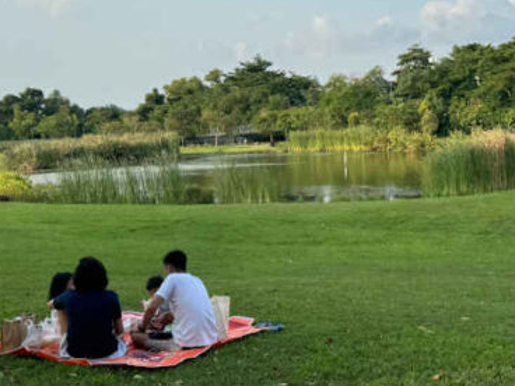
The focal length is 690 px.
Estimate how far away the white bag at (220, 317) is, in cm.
593.8
